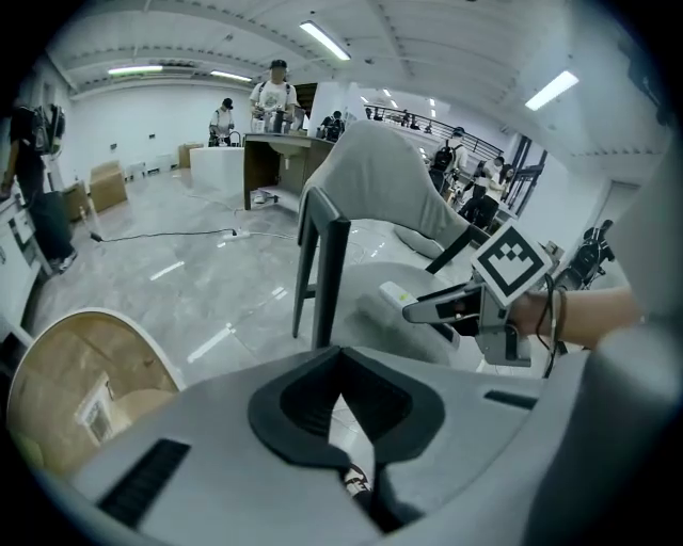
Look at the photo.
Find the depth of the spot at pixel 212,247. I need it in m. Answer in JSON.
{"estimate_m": 0.974}
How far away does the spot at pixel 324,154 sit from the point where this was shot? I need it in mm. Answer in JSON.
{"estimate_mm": 1023}
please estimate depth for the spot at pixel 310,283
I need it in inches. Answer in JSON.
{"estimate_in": 37.2}
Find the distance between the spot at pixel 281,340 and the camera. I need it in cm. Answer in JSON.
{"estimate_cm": 64.4}
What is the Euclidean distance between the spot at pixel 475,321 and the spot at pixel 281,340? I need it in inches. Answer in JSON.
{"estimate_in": 26.9}
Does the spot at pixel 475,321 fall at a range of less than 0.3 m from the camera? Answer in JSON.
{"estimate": true}
